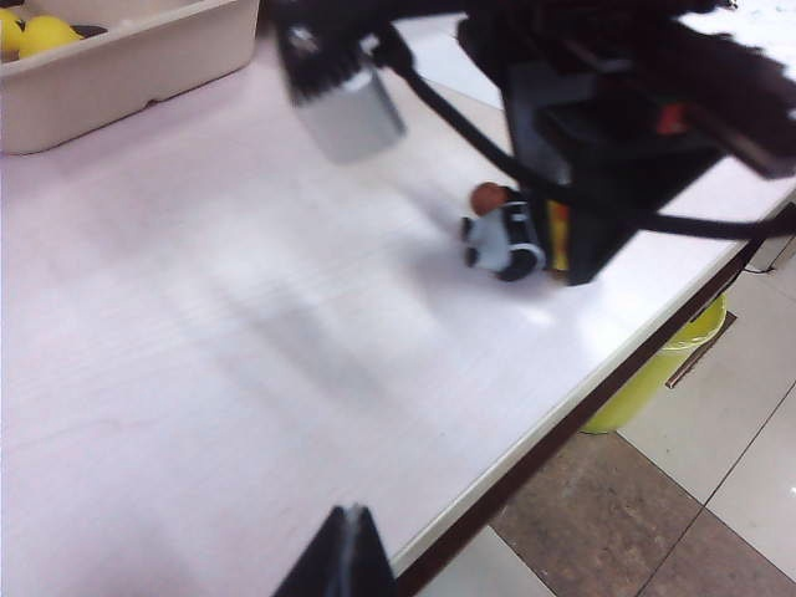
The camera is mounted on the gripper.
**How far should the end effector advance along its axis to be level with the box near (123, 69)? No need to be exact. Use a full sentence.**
Counting only the direction the gripper points, the box near (123, 69) is ahead of the jaw tips by 21 cm.

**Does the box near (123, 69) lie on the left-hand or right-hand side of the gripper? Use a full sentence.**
Horizontally, the box near (123, 69) is offset from the gripper to the left.

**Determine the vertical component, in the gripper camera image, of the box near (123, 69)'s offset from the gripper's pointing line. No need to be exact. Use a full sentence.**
For the arm to point straight at the box near (123, 69), its up/down shift in the gripper's own frame is 5 cm up.

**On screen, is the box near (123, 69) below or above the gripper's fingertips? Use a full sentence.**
The box near (123, 69) appears above the gripper's fingertips in the image.

